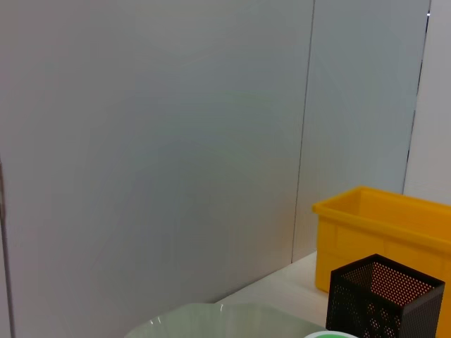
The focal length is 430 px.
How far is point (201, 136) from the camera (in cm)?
47.3
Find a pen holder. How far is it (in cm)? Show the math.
Position in the image: (384, 300)
Endpoints: (330, 291), (440, 304)
Size in the image = √((440 − 330)² + (304 − 291)²) = 111 px
Actual size ≈ 9.6 cm
Depth = focal length × actual size / size in the image = 430 × 9.6 / 111 = 37.2 cm
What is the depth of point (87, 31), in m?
0.36
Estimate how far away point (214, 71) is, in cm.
46.8
